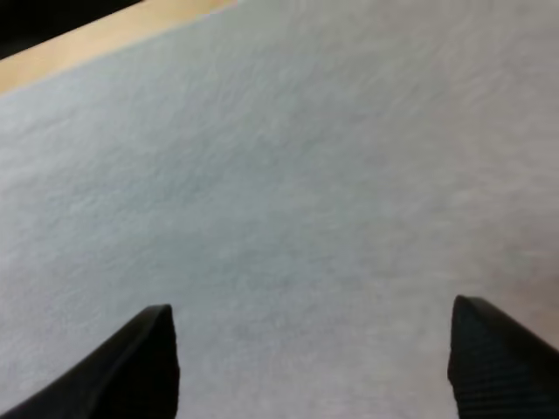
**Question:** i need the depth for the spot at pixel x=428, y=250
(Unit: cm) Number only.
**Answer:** 38.8

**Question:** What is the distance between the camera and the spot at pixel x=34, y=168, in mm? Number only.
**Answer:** 562

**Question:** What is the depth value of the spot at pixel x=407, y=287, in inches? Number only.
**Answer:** 15.1

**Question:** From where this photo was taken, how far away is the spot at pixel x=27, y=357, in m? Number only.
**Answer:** 0.488

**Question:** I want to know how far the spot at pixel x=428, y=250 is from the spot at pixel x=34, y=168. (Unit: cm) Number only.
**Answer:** 41.3

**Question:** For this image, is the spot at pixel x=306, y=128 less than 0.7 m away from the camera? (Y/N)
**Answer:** Y

